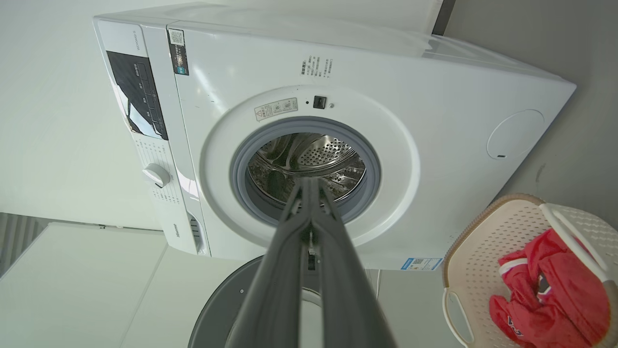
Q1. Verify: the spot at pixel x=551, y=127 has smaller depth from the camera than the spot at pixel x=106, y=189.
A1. yes

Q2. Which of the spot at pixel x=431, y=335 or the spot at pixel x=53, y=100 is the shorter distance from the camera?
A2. the spot at pixel x=431, y=335

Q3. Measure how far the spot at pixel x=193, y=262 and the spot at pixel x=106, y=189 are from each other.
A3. 651 millimetres

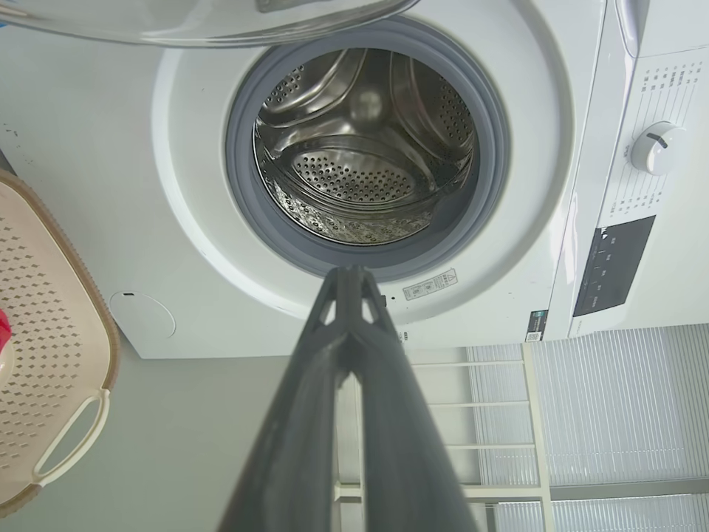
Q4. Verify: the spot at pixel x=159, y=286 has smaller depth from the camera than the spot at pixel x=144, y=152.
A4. no

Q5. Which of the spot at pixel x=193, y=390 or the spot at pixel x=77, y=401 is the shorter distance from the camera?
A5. the spot at pixel x=77, y=401

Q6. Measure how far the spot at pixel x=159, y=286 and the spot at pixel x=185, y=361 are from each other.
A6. 368 millimetres

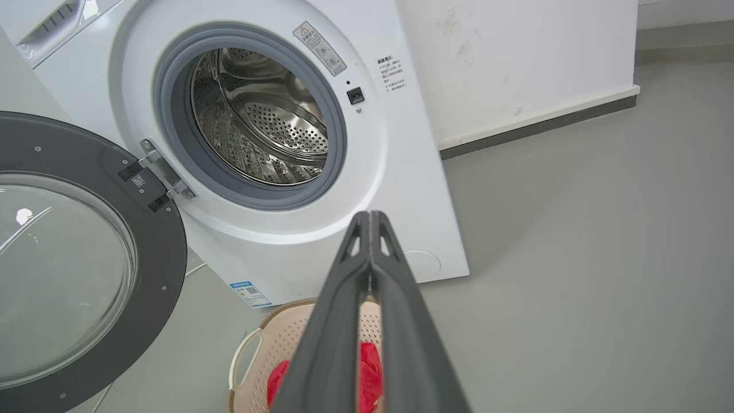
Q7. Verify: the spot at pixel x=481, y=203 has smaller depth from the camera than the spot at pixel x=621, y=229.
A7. no

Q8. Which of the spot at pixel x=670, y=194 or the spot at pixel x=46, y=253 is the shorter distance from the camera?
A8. the spot at pixel x=46, y=253

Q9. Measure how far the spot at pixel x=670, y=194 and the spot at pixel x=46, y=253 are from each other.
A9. 1230 millimetres

